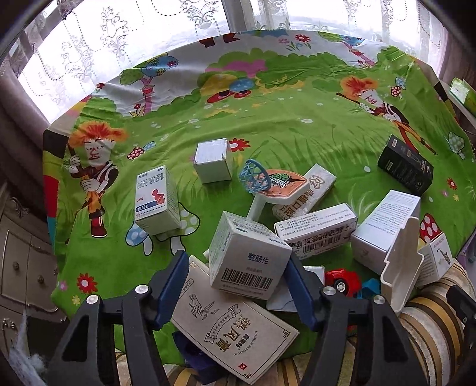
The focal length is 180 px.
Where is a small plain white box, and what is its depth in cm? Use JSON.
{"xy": [213, 160], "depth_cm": 20.1}
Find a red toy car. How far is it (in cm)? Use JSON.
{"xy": [342, 281], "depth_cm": 11.6}
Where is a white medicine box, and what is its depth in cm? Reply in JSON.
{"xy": [156, 199], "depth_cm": 17.9}
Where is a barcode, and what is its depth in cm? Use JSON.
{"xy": [246, 278], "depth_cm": 10.3}
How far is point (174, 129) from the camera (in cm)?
32.2
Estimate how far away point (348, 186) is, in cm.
18.9
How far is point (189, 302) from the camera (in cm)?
11.4
